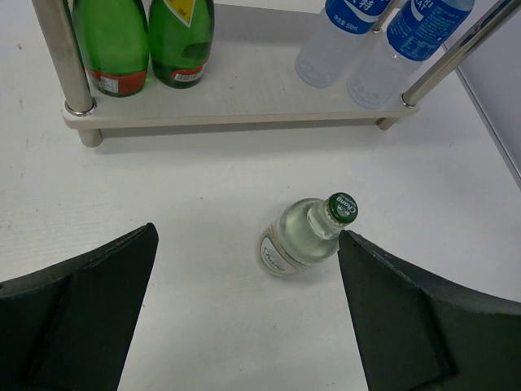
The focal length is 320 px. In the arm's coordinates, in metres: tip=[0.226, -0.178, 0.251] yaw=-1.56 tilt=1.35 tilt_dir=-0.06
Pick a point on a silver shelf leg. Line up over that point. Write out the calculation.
Silver shelf leg: at (53, 14)
Spot straight below the gripper: (186, 301)
Error right in the picture ≈ -0.141 m
Error up in the picture ≈ 0.176 m
Picture right, in the arm's axes = (cos(yaw), sin(yaw)) = (cos(-1.56), sin(-1.56)) = (0.011, -1.000)
Picture up, in the arm's axes = (-sin(yaw), cos(yaw)) = (1.000, 0.011)
Move = error right × picture right + error up × picture up = -0.141 × (0.011, -1.000) + 0.176 × (1.000, 0.011) = (0.174, 0.143) m
New position = tip + move = (0.226, -0.178) + (0.174, 0.143) = (0.400, -0.035) m
Length of the move = √(0.174² + 0.143²) = 0.225 m
Lined up to begin with (within 0.02 m)? 0.225 ≥ 0.02, so no
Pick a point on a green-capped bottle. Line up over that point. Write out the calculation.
Green-capped bottle: at (109, 26)
Spot straight below the gripper: (186, 301)
Error right in the picture ≈ -0.112 m
Error up in the picture ≈ 0.210 m
Picture right, in the arm's axes = (cos(yaw), sin(yaw)) = (cos(-1.56), sin(-1.56)) = (0.011, -1.000)
Picture up, in the arm's axes = (-sin(yaw), cos(yaw)) = (1.000, 0.011)
Move = error right × picture right + error up × picture up = -0.112 × (0.011, -1.000) + 0.210 × (1.000, 0.011) = (0.209, 0.114) m
New position = tip + move = (0.226, -0.178) + (0.209, 0.114) = (0.435, -0.064) m
Length of the move = √(0.209² + 0.114²) = 0.238 m
Lined up to begin with (within 0.02 m)? 0.238 ≥ 0.02, so no
